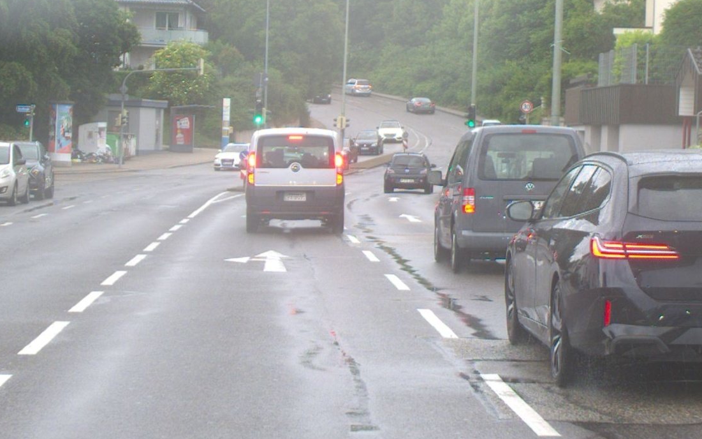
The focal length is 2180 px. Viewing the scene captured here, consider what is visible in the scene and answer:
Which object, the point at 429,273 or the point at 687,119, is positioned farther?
the point at 687,119

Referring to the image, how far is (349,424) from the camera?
12131 millimetres

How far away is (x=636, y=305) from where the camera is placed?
12.7 metres

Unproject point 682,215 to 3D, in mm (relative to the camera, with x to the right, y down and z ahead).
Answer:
(1933, -24, 12788)

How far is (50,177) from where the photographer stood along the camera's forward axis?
188ft

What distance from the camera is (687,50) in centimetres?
6261

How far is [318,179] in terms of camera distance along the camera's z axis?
3799 centimetres

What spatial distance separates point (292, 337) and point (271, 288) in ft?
18.9

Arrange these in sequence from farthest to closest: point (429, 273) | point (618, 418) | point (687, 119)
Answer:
point (687, 119) → point (429, 273) → point (618, 418)

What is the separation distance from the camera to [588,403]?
41.9 feet

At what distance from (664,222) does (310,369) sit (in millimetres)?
3134

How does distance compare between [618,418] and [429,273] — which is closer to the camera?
[618,418]

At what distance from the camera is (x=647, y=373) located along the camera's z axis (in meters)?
13.0

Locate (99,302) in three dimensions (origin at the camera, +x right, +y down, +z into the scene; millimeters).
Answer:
(-2339, 760, 20283)

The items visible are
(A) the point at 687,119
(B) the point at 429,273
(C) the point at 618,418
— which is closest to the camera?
(C) the point at 618,418

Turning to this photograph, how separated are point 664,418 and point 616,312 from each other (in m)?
0.66

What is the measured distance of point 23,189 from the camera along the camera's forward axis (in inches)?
2121

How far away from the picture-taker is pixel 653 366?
1318 cm

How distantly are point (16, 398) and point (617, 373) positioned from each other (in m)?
3.57

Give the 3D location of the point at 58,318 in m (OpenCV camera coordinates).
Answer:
(-2.50, 0.84, 18.60)

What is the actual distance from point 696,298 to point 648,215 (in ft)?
1.81

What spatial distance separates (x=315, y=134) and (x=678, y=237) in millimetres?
25322
